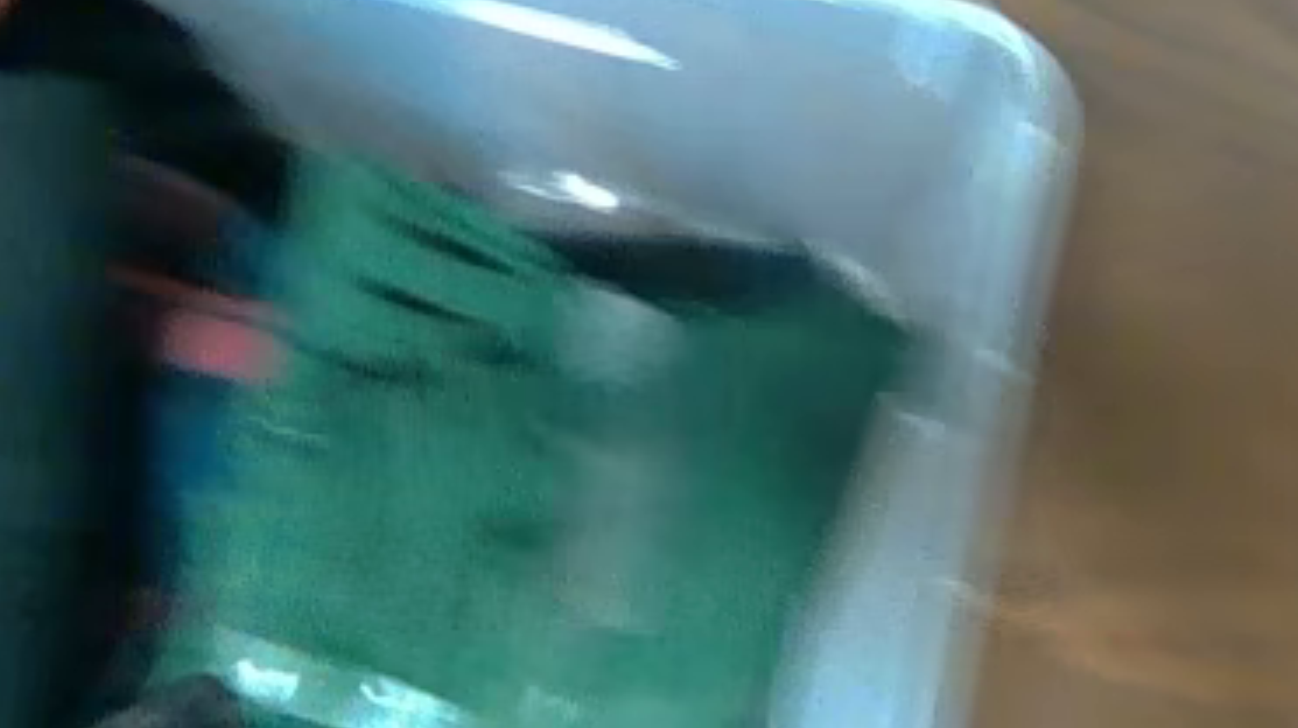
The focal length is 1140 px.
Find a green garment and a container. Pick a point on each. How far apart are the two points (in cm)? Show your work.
Green garment: pixel (516, 516), depth ≈ 20.7 cm
Container: pixel (624, 68), depth ≈ 32.2 cm
Difference in the image plane ≈ 11.1 cm
Depth difference = 32.2 - 20.7 = 11.5 cm
Total distance = sqrt(difference in the image plane^2 + depth difference^2) = sqrt(11.1^2 + 11.5^2) = 16.0 cm
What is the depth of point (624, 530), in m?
0.216
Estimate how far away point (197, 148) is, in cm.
30.2
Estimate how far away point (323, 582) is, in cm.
20.7
